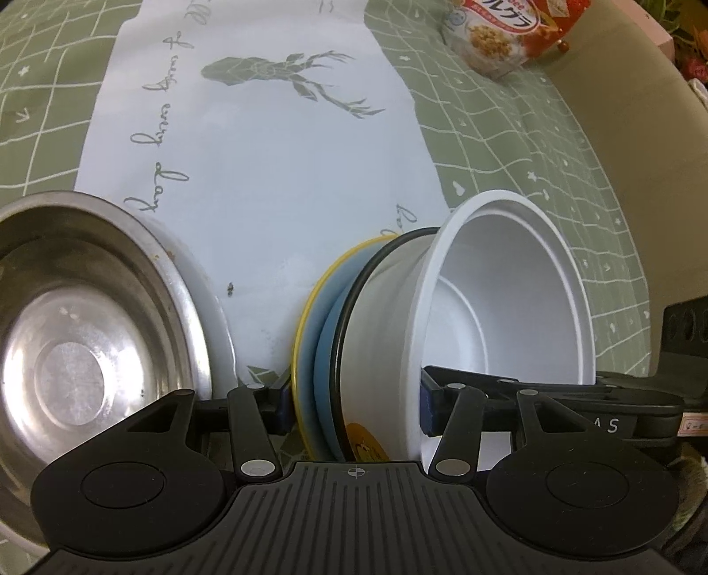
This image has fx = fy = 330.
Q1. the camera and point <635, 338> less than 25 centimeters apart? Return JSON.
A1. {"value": false}

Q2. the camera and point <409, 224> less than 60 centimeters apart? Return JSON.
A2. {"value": true}

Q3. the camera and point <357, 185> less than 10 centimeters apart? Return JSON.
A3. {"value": false}

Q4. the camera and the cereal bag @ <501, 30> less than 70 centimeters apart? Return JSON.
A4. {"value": true}

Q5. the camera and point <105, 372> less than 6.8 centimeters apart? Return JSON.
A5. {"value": false}

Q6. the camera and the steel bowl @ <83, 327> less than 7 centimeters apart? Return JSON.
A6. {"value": false}

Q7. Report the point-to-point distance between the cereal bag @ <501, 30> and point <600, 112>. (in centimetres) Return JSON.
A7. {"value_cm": 32.3}

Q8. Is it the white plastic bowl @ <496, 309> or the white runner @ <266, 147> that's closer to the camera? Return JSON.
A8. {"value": "white plastic bowl"}

